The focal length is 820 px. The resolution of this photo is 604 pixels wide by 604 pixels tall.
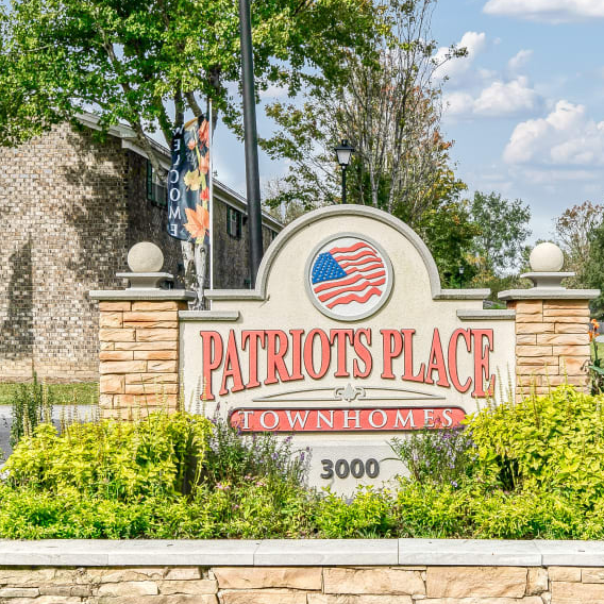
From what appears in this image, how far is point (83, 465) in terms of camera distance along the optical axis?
549 centimetres

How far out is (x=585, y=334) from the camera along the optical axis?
6.11m

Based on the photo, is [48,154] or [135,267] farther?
[48,154]

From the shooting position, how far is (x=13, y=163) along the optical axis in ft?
66.9

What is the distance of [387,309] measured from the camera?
20.5ft

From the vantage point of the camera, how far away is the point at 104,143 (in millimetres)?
20056

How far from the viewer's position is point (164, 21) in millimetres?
18802

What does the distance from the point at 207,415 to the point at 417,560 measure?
2325 mm

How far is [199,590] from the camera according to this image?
15.4 ft

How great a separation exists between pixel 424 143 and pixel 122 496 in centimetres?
1825

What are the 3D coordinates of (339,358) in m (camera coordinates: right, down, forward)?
(0.29, 0.44, 6.30)

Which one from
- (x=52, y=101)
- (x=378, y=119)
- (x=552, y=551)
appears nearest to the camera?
(x=552, y=551)

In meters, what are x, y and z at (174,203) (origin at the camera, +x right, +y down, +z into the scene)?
(-2.77, -2.16, 17.98)

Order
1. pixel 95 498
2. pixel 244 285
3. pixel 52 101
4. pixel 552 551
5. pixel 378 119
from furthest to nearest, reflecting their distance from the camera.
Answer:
pixel 244 285, pixel 378 119, pixel 52 101, pixel 95 498, pixel 552 551

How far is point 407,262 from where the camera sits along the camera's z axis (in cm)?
627

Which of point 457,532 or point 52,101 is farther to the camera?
point 52,101

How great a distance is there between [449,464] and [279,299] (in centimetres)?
178

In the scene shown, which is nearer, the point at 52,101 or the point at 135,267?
the point at 135,267

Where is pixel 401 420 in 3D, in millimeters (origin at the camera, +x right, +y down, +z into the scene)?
(767, 909, 6268)

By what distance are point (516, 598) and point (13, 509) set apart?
10.1 ft

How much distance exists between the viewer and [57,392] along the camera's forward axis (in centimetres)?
1674

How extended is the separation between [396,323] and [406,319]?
88 mm

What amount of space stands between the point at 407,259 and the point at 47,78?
13.7m
